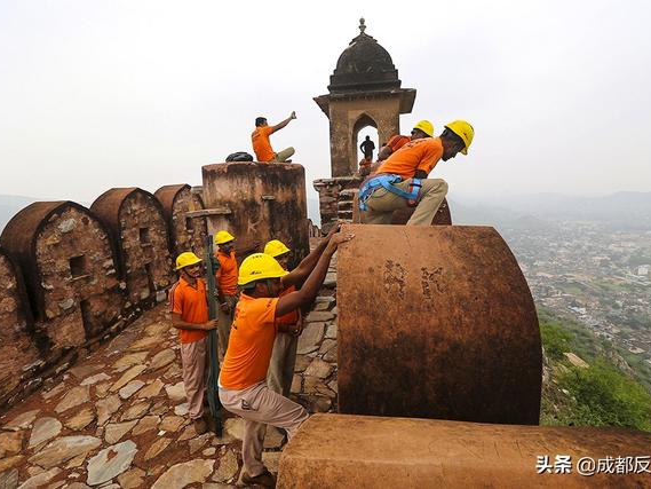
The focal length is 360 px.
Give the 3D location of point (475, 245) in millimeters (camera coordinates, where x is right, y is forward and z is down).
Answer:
(875, 2079, 7)

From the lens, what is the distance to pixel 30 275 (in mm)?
4982

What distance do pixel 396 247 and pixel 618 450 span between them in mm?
1238

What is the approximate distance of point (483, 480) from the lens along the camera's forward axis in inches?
45.0

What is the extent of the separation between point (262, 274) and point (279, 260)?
3.71 ft

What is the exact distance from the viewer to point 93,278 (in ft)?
19.5

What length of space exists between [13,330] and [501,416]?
18.5ft

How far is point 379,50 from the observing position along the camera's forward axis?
1185 cm

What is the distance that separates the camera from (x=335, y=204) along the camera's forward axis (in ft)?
29.3

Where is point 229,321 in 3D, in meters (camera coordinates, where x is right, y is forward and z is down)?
(-1.26, 4.82, 1.01)

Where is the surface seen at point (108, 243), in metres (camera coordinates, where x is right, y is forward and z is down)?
(-3.69, 6.29, -0.02)

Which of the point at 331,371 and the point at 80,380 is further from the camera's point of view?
the point at 80,380

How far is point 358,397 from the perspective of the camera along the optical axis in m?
1.81

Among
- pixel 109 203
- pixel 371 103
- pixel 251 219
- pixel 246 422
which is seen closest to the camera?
pixel 246 422

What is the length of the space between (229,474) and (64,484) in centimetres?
160

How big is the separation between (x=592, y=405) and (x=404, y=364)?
23.8 feet

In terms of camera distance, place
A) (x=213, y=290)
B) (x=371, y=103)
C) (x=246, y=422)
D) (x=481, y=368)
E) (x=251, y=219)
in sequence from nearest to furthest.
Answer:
(x=481, y=368) → (x=246, y=422) → (x=213, y=290) → (x=251, y=219) → (x=371, y=103)

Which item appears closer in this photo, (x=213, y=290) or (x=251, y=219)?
(x=213, y=290)

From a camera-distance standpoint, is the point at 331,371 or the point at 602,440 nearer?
the point at 602,440

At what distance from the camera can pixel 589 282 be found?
60694mm

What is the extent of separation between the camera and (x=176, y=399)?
4.48 metres

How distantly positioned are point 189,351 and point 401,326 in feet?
9.25

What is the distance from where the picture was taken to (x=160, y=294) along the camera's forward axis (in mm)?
7534
